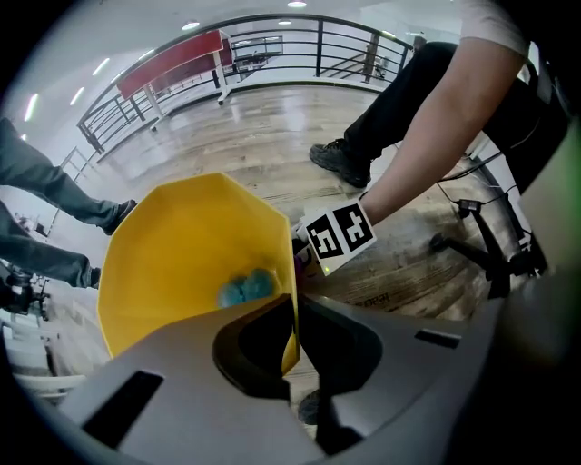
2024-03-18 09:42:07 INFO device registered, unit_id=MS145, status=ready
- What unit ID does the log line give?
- The unit ID in the log line is MS145.
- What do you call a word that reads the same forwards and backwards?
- A palindrome
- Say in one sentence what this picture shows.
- A gripper with dark fingers is at the edge of a yellow container in a bright indoor space, with people nearby.
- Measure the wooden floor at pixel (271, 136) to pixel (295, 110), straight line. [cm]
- 45.5 cm
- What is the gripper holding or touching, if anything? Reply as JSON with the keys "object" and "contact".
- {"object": "yellow container", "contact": "its rim appears to be between the gripper's dark fingers"}
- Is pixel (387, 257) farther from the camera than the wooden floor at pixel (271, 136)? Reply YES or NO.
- NO
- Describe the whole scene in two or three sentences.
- A wrist or gripper camera with a fisheye view looks across an indoor room with a wood-look floor and a dark railing at the back. A yellow container with bluish-green items inside is in front of the gripper, and a person's arm reaches in from the right beside a white block with black square markers. Another person's legs are visible on the left.
